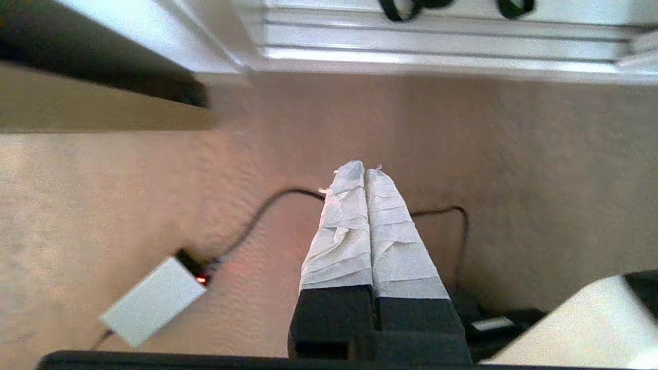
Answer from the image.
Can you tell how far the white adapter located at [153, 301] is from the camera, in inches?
28.1in
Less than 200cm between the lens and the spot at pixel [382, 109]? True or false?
true
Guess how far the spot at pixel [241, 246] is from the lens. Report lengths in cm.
76.5cm
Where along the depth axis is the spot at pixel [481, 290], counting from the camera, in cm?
84.0cm
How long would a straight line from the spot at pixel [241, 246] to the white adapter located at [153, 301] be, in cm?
21.4cm
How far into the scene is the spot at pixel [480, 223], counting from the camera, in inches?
32.0in
